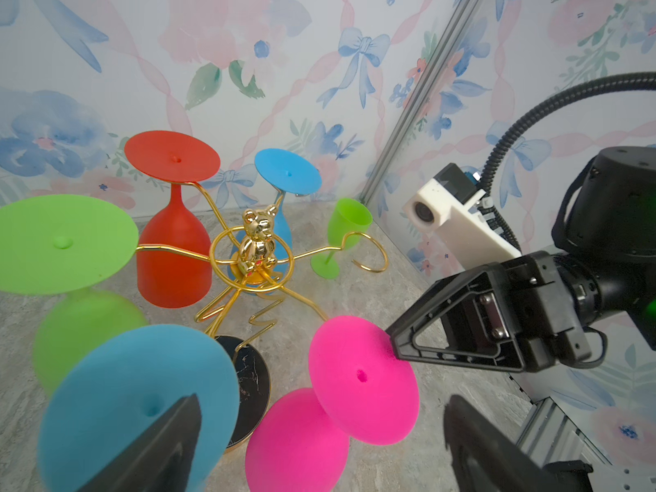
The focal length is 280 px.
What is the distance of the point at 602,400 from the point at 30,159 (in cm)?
115.7

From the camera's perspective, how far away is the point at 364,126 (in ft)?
2.596

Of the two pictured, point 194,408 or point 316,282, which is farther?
point 316,282

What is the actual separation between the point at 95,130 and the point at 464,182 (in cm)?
55.7

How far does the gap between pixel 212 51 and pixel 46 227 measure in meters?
0.433

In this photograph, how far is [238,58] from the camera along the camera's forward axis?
1.648 ft

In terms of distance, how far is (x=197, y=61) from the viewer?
0.470 metres

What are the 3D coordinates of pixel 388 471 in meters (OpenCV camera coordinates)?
(0.094, 0.331, 0.427)

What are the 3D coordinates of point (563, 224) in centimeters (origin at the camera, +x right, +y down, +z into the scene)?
(18.3, -1.5, 22.0)

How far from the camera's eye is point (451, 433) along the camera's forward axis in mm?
88

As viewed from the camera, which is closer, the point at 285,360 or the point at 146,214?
the point at 285,360

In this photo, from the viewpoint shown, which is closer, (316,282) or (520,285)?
(520,285)

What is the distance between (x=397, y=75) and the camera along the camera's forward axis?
73.5 centimetres

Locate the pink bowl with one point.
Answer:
(296, 438)

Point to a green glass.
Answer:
(343, 238)

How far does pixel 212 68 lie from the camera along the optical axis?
1.609ft

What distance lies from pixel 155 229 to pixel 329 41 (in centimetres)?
51.2

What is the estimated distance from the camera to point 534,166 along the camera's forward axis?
0.636 meters

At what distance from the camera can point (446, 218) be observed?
21.8 cm
